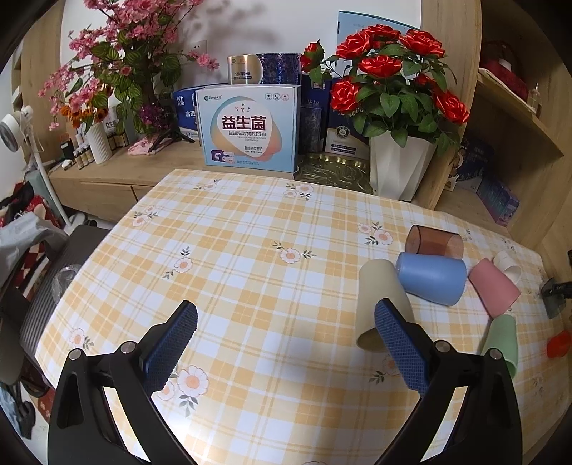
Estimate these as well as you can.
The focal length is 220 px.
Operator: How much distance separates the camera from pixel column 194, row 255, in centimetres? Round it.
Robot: Approx. 33 cm
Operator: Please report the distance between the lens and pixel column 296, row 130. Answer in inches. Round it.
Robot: Approx. 20 in
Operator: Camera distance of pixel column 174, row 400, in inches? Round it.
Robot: Approx. 7 in
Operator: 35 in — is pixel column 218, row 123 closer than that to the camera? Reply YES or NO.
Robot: YES
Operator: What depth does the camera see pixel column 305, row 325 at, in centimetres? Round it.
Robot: Approx. 26 cm
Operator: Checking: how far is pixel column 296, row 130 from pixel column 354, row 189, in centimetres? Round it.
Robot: Approx. 21 cm
